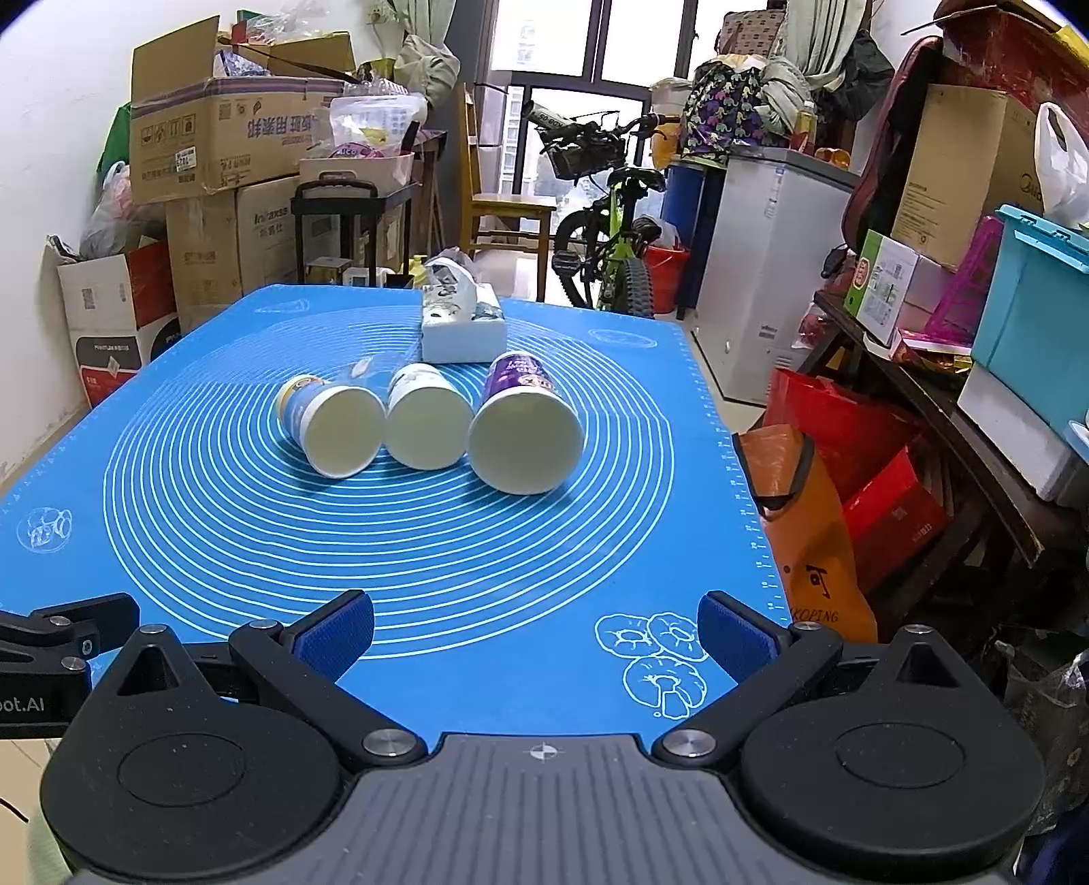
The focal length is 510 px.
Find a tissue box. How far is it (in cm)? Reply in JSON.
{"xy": [478, 339], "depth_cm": 51.7}
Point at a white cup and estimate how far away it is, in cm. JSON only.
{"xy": [527, 438], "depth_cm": 34.8}
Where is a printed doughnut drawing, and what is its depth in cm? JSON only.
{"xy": [663, 649], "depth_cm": 27.6}
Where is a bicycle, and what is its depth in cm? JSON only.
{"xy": [614, 241], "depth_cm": 112.4}
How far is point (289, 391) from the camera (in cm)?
36.6
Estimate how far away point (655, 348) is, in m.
0.633
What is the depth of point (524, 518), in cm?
35.5
